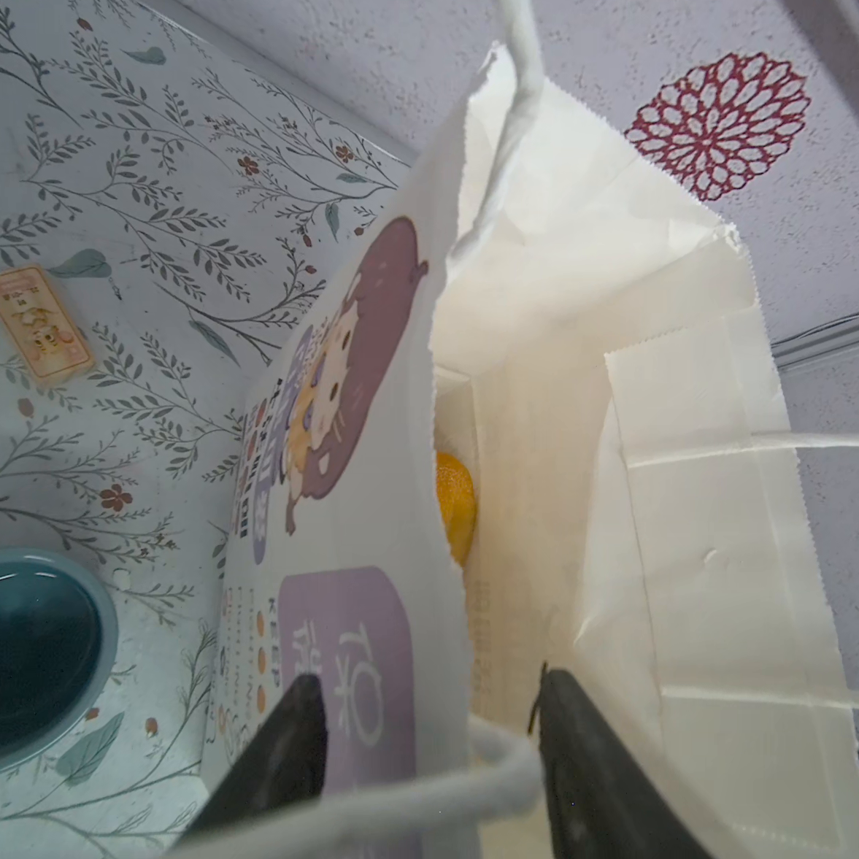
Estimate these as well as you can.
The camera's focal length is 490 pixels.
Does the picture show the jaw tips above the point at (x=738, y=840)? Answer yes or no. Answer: Yes
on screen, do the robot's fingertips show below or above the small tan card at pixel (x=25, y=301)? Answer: Below
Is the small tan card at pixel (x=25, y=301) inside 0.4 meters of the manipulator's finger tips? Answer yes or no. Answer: Yes
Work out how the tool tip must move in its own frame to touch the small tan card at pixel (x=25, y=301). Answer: Left by 0.220 meters, up by 0.023 meters, forward by 0.205 meters
